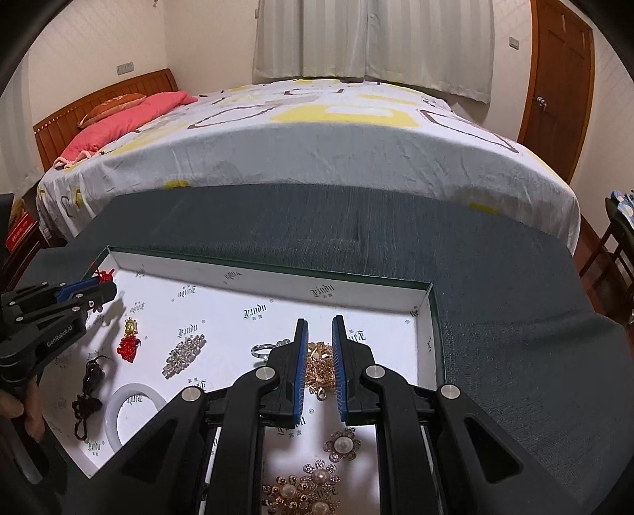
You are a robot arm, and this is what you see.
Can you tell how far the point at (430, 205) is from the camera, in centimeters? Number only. 31.8
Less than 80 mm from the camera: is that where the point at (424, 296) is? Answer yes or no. No
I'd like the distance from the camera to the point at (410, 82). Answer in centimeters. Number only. 115.6
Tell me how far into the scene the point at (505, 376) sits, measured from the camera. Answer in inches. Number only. 5.3
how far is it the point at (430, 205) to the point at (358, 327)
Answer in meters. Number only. 0.237
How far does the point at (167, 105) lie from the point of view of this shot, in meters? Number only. 0.977
